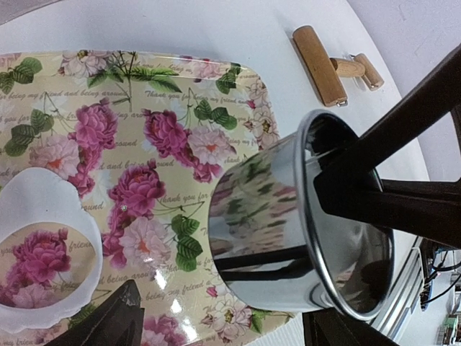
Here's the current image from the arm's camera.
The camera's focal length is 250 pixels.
Input: Would moving the gripper 20cm in its pointing direction leave it still before the floral tray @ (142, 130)? True or false?
Output: false
Input: Tell me whether the floral tray is left or right of the end effector.
Output: left
